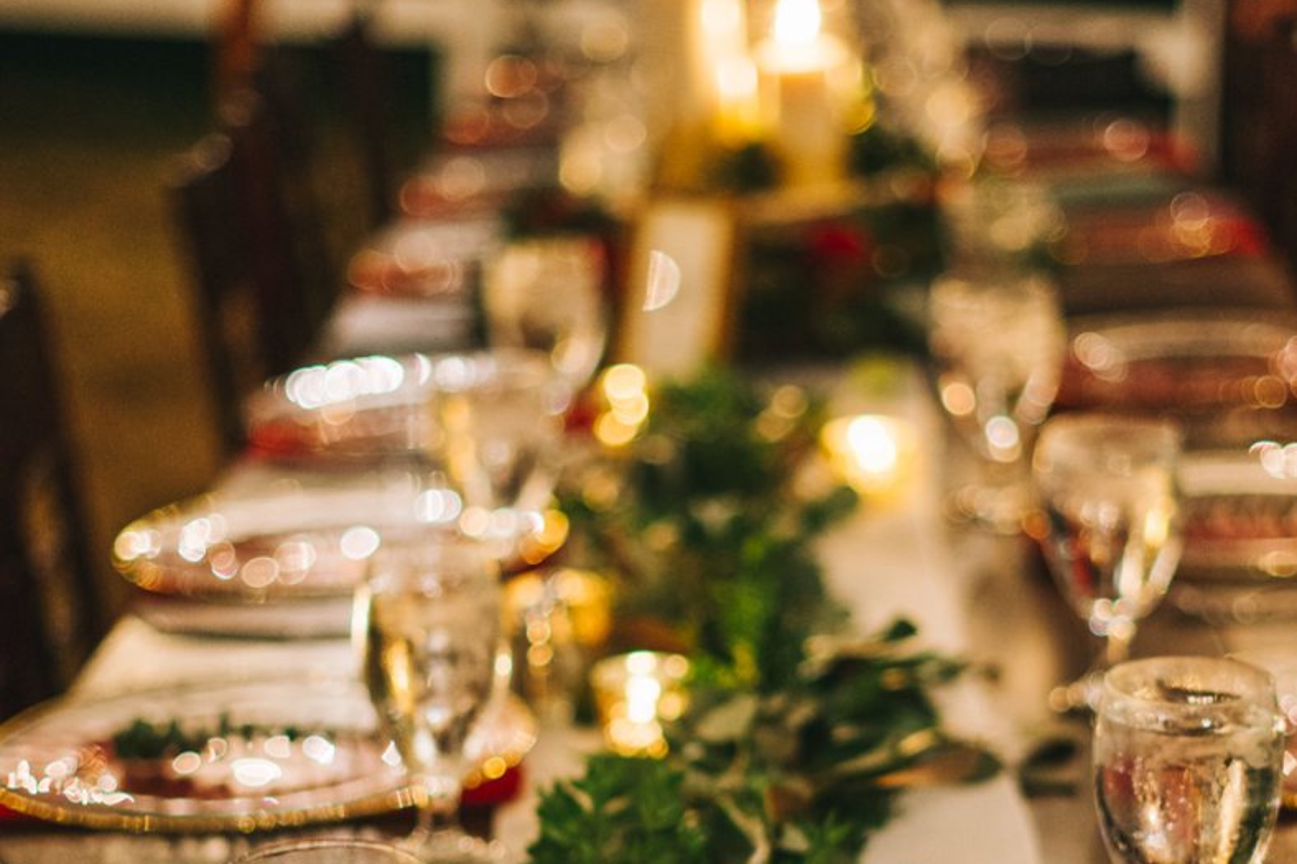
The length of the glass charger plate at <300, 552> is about 0.28 m.
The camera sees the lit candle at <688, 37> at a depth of 3.29 m.
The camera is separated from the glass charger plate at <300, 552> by 2.45 m.
